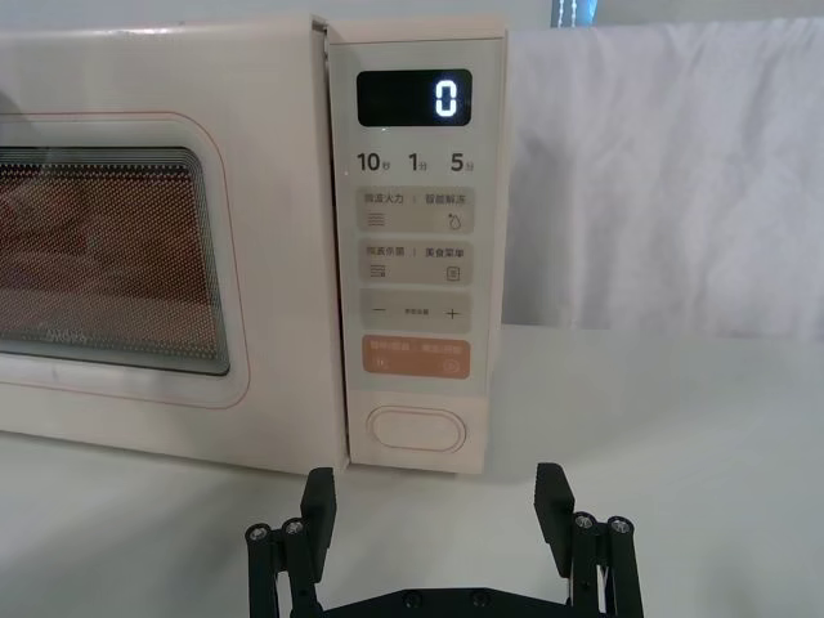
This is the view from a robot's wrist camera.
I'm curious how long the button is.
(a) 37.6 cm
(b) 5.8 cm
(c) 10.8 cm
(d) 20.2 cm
b
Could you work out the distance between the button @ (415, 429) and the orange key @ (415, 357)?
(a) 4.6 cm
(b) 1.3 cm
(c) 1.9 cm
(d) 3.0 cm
a
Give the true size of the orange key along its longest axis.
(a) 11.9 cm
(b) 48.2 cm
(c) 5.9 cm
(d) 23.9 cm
c
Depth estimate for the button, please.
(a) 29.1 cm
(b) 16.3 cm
a
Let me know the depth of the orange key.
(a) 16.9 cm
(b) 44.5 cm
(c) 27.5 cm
c
